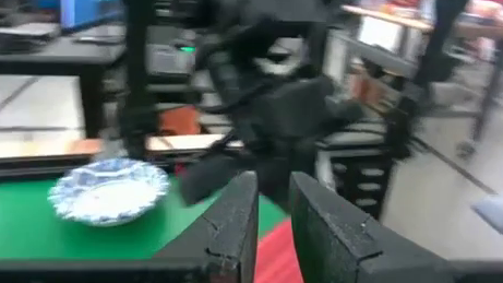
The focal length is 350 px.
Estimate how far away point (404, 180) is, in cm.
259.6
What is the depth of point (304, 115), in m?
0.278
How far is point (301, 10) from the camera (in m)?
0.279
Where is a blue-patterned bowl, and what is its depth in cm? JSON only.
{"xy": [109, 191], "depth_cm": 64.5}
